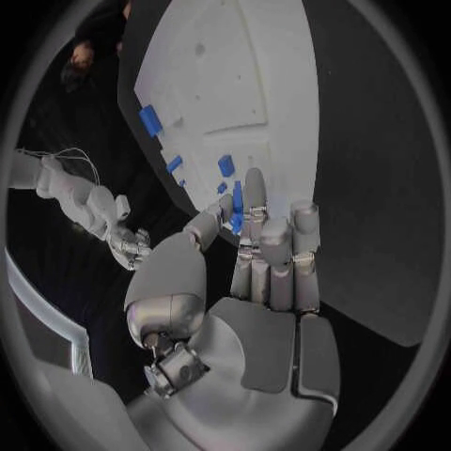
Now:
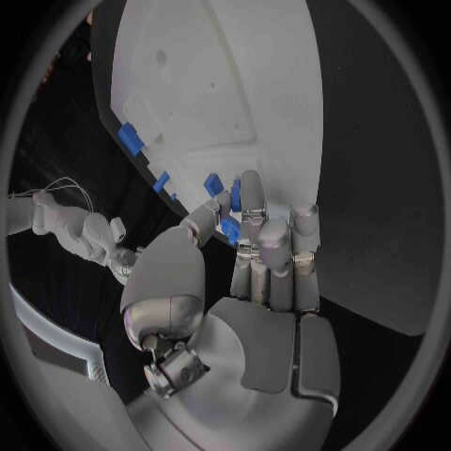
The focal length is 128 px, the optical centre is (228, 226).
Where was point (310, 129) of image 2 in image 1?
[310, 117]
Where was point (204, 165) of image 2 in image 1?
[218, 149]
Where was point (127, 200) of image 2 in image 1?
[132, 189]
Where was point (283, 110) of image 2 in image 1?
[290, 101]
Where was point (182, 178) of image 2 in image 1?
[194, 164]
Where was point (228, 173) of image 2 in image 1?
[240, 155]
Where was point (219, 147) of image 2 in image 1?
[235, 130]
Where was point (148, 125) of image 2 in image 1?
[171, 108]
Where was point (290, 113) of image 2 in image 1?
[295, 104]
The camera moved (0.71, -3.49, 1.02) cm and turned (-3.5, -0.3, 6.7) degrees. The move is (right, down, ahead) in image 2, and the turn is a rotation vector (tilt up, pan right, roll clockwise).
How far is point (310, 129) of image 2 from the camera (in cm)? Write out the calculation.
In image 1: (310, 117)
Lens distortion: too large to triangulate
Depth by eye ≈ 6.2 cm
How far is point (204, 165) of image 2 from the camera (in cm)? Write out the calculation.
In image 1: (218, 149)
Lens distortion: too large to triangulate
Depth by eye ≈ 15.5 cm
